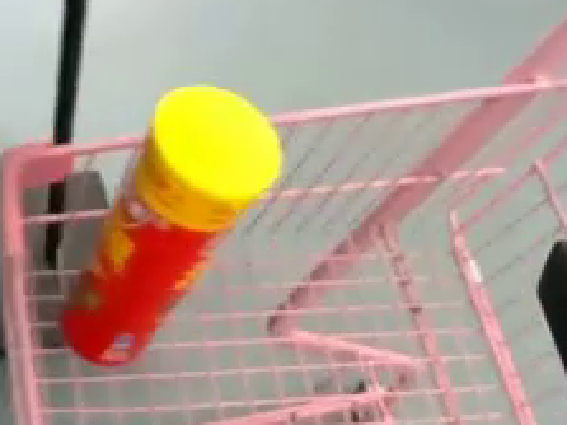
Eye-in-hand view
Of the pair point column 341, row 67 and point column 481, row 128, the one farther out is point column 341, row 67.
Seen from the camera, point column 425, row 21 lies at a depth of 1928 mm.
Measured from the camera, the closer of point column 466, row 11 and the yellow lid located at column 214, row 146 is the yellow lid located at column 214, row 146.
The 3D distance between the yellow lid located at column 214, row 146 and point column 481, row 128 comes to 326 mm.
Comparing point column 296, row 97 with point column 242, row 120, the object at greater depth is point column 296, row 97.
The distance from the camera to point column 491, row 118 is 680 mm.
